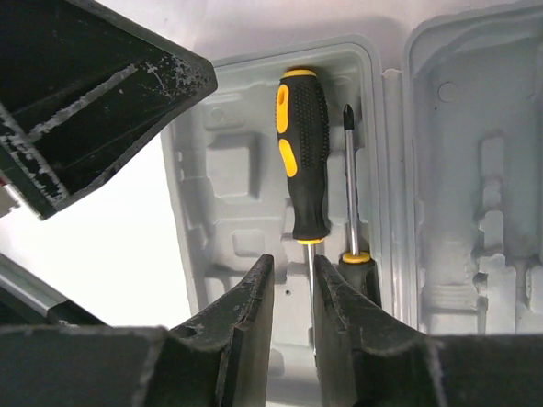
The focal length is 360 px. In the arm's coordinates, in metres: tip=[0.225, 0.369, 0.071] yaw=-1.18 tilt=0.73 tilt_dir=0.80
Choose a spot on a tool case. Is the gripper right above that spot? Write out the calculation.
Tool case: pixel (472, 133)
Spot straight below the gripper: (316, 238)
Error right in the picture ≈ 0.070 m
Error up in the picture ≈ 0.051 m
Picture right, in the arm's axes = (cos(yaw), sin(yaw)) = (cos(-1.18), sin(-1.18)) = (0.381, -0.925)
Picture up, in the arm's axes = (-sin(yaw), cos(yaw)) = (0.925, 0.381)
Move = error right × picture right + error up × picture up = 0.070 × (0.381, -0.925) + 0.051 × (0.925, 0.381) = (0.074, -0.045) m
Goal = tip + move = (0.225, 0.369) + (0.074, -0.045) = (0.299, 0.324) m
Distance to move = √(0.074² + (-0.045)²) = 0.087 m
Lined up (within 0.02 m)? 0.087 ≥ 0.02, so no
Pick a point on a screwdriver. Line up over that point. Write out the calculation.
Screwdriver: pixel (358, 270)
Spot straight below the gripper: (316, 238)
Error right in the picture ≈ 0.023 m
Error up in the picture ≈ -0.016 m
Picture right, in the arm's axes = (cos(yaw), sin(yaw)) = (cos(-1.18), sin(-1.18)) = (0.381, -0.925)
Picture up, in the arm's axes = (-sin(yaw), cos(yaw)) = (0.925, 0.381)
Move = error right × picture right + error up × picture up = 0.023 × (0.381, -0.925) + (-0.016) × (0.925, 0.381) = (-0.006, -0.027) m
Goal = tip + move = (0.225, 0.369) + (-0.006, -0.027) = (0.219, 0.342) m
Distance to move = √((-0.006)² + (-0.027)²) = 0.028 m
Already lined up (within 0.02 m)? 0.028 ≥ 0.02, so no
